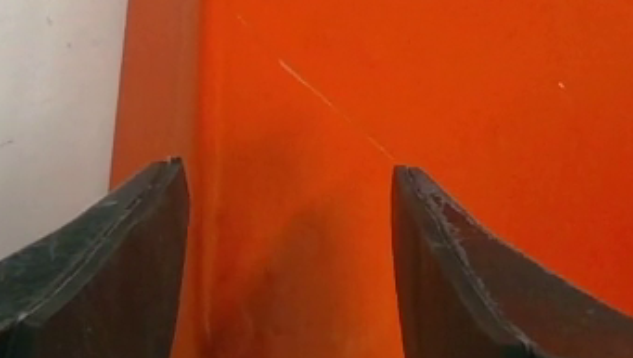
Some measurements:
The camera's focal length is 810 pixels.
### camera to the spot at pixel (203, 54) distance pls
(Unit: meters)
0.176 m

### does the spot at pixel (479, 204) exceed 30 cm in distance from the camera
no

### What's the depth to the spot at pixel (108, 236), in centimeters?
10.4 cm

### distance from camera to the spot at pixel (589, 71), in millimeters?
244 mm

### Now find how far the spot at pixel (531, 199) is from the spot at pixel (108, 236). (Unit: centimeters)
13.9 cm

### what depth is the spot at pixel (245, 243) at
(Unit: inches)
6.6 in

